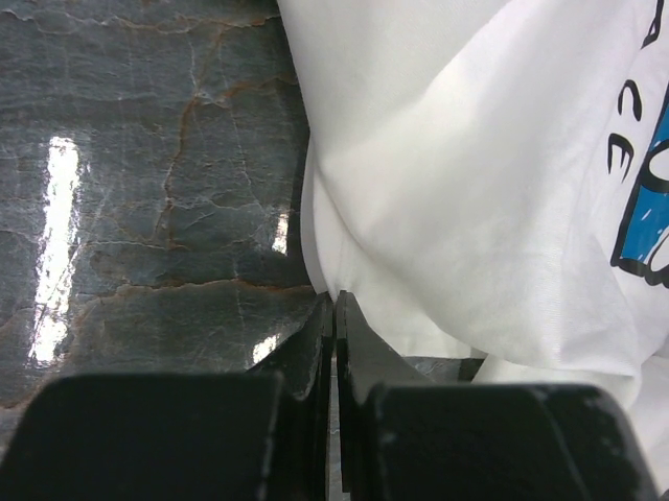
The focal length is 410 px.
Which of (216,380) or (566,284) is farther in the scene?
(566,284)

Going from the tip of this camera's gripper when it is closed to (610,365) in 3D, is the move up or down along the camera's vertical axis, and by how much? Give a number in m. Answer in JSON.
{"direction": "down", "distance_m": 0.024}

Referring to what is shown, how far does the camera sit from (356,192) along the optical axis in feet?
0.473

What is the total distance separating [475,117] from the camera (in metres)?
0.155

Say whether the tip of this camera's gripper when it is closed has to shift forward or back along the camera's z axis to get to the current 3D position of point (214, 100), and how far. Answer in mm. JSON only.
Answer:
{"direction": "back", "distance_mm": 20}

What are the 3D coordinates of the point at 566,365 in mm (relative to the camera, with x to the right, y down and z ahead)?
(79, 40, 142)

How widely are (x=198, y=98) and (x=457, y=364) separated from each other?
15.6cm

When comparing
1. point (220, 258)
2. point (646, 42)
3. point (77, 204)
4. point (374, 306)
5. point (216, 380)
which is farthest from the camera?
point (646, 42)

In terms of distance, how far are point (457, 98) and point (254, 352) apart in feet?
0.399

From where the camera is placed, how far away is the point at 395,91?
0.447ft

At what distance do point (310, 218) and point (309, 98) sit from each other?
0.134ft

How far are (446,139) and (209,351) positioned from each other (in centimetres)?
11.6

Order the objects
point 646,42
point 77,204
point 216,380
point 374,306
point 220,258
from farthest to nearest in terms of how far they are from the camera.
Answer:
point 646,42
point 374,306
point 220,258
point 77,204
point 216,380

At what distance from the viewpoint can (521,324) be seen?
5.53 inches

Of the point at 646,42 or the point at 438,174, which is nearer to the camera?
the point at 438,174

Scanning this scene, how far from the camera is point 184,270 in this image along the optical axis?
0.137 m

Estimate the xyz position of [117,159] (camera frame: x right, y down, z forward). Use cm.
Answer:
(-6.6, -2.8, 12.1)

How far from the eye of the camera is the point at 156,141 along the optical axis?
12.4 centimetres

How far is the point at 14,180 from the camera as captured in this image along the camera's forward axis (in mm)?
112

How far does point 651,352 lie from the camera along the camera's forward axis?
245 millimetres

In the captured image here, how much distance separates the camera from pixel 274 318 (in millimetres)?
154

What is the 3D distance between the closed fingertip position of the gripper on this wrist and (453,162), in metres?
0.068

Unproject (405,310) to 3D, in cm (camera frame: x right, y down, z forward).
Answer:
(2.6, 2.4, 16.8)

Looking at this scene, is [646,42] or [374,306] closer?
[374,306]

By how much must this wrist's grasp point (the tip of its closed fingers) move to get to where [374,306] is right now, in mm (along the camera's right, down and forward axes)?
(15, 3, 13)

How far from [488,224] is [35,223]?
0.143m

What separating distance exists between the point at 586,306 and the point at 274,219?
12.7 centimetres
